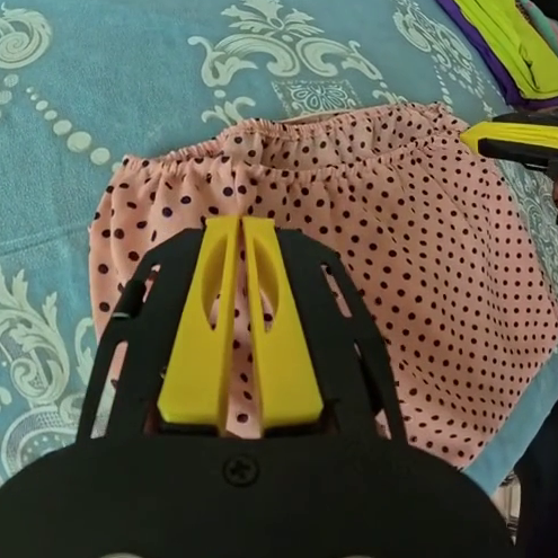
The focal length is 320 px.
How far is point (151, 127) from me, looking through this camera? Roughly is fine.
Along the camera's viewing axis, point (151, 127) is 25 centimeters out.
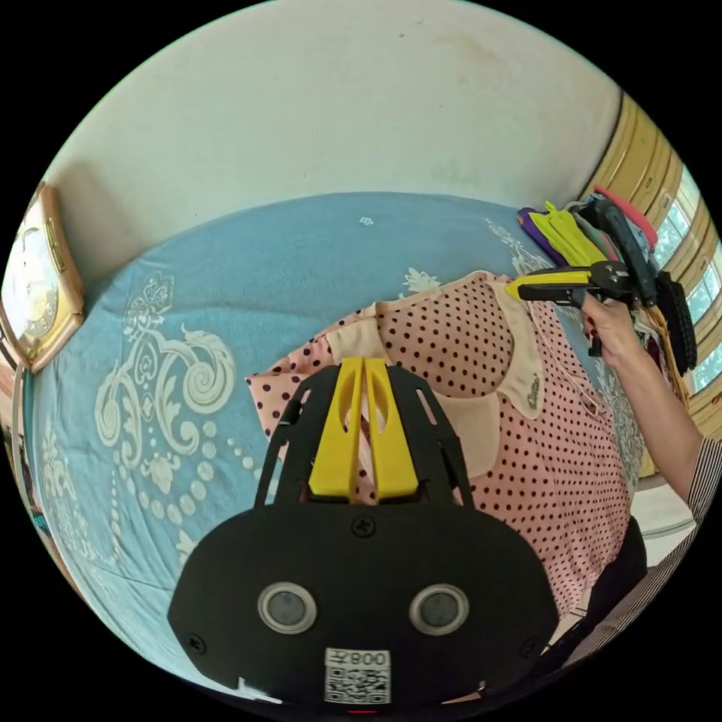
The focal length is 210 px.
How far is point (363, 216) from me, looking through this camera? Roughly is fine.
Along the camera's viewing axis, point (363, 216) is 35 centimeters out.
